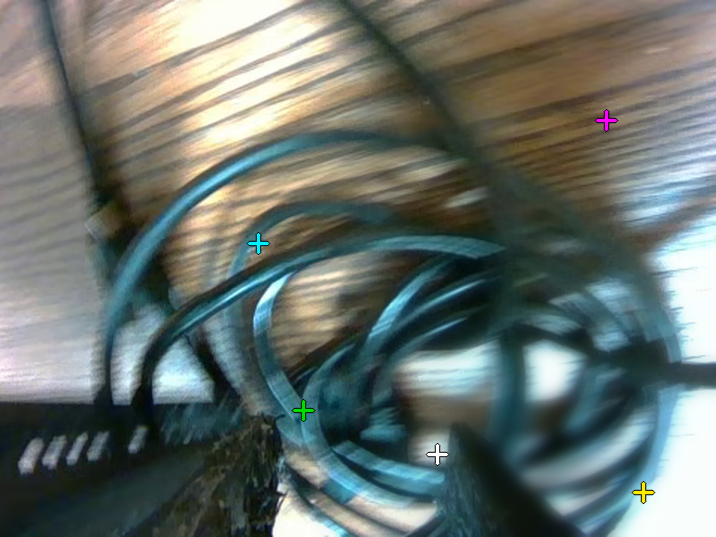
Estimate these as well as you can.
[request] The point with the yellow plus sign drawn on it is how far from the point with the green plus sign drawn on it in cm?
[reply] 9.2 centimeters
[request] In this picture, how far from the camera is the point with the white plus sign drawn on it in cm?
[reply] 14.1 centimeters
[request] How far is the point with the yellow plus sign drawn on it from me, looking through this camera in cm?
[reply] 12.1 centimeters
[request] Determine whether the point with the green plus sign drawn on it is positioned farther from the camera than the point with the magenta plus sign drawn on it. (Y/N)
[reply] Y
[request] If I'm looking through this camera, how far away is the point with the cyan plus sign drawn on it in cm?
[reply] 12.9 centimeters
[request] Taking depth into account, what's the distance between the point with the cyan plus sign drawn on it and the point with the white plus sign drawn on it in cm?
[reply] 8.0 centimeters
